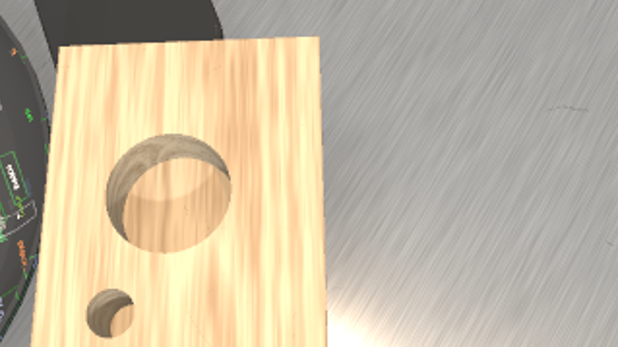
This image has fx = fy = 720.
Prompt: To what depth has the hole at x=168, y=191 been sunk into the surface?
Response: 21mm

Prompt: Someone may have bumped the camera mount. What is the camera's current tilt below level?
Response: 69 deg

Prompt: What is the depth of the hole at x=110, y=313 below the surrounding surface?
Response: 26mm

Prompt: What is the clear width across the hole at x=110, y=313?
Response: 15mm

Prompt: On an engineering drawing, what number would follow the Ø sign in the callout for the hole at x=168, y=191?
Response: 41mm

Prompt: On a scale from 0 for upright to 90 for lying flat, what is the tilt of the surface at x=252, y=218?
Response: 90 deg

